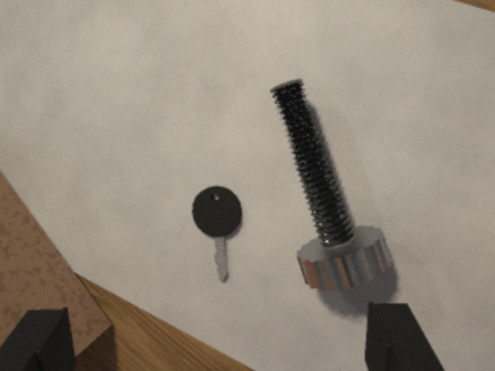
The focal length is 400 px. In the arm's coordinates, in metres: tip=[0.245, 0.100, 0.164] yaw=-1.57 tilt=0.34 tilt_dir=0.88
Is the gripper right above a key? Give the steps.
Key: at (217, 220)
Where the gripper would land: (276, 238)
Error right in the picture ≈ -0.030 m
Error up in the picture ≈ 0.009 m
Picture right, in the arm's axes = (cos(yaw), sin(yaw)) = (cos(-1.57), sin(-1.57)) = (0.001, -1.000)
Picture up, in the arm's axes = (-sin(yaw), cos(yaw)) = (1.000, 0.001)
Move = error right × picture right + error up × picture up = -0.030 × (0.001, -1.000) + 0.009 × (1.000, 0.001) = (0.009, 0.030) m
Goal = tip + move = (0.245, 0.100) + (0.009, 0.030) = (0.254, 0.130) m
Distance to move = √(0.009² + 0.030²) = 0.031 m
Lined up (within 0.02 m)? 0.031 ≥ 0.02, so no
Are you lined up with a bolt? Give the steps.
Bolt: at (337, 244)
Where the gripper would land: (276, 238)
Error right in the picture ≈ 0.031 m
Error up in the picture ≈ 0.008 m
Picture right, in the arm's axes = (cos(yaw), sin(yaw)) = (cos(-1.57), sin(-1.57)) = (0.001, -1.000)
Picture up, in the arm's axes = (-sin(yaw), cos(yaw)) = (1.000, 0.001)
Move = error right × picture right + error up × picture up = 0.031 × (0.001, -1.000) + 0.008 × (1.000, 0.001) = (0.008, -0.031) m
Goal = tip + move = (0.245, 0.100) + (0.008, -0.031) = (0.253, 0.069) m
Distance to move = √(0.008² + (-0.031)²) = 0.032 m
Lined up (within 0.02 m)? 0.032 ≥ 0.02, so no
